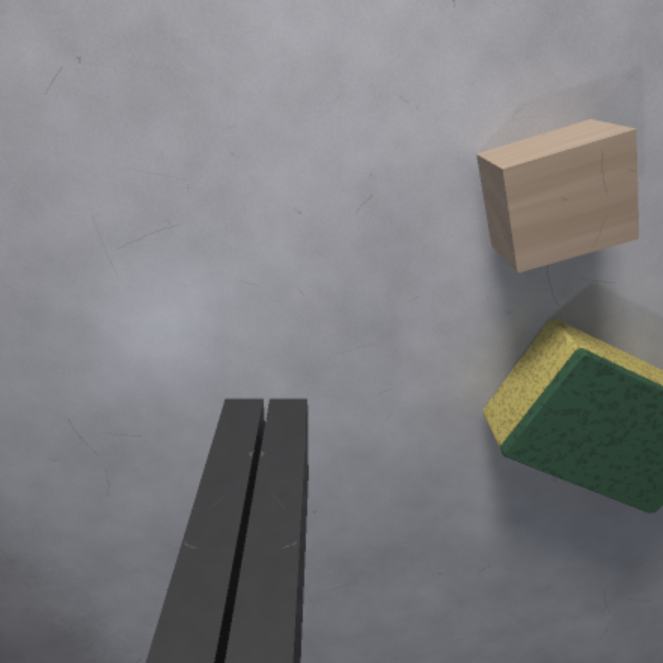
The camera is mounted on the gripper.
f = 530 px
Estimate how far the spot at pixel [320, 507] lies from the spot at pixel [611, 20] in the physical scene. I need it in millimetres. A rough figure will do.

270 millimetres.

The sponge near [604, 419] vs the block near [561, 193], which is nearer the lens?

The block.

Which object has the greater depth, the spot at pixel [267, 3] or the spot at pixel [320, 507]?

The spot at pixel [320, 507].

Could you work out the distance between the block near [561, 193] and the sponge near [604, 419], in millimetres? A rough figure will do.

110 millimetres.

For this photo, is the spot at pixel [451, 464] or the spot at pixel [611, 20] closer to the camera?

The spot at pixel [611, 20].

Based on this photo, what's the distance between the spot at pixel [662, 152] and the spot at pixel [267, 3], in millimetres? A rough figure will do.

171 millimetres.

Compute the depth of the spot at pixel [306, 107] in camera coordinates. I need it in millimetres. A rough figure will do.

208 millimetres.

